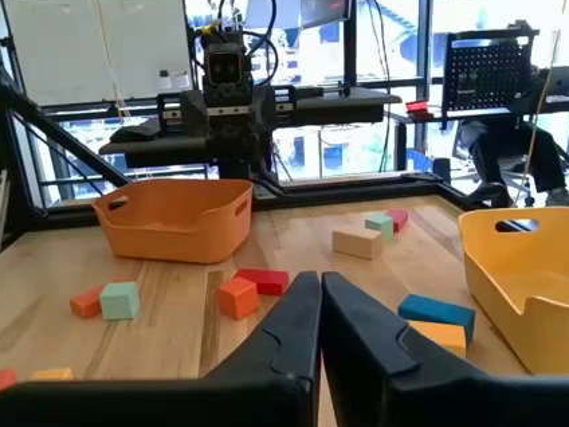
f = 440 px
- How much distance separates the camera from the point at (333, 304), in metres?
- Relative to the camera, the point at (333, 304) sits at a depth of 0.086 metres.
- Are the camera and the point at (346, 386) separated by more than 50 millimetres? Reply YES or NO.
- YES
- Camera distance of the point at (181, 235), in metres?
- Measured from the camera, the point at (181, 235) is 0.554 metres away.
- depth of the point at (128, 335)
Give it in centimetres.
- In camera coordinates, the point at (128, 335) has a depth of 42.8 centimetres.
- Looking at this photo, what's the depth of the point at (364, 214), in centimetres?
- The point at (364, 214) sits 72.6 centimetres from the camera.
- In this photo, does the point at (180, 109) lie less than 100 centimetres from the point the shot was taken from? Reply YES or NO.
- YES
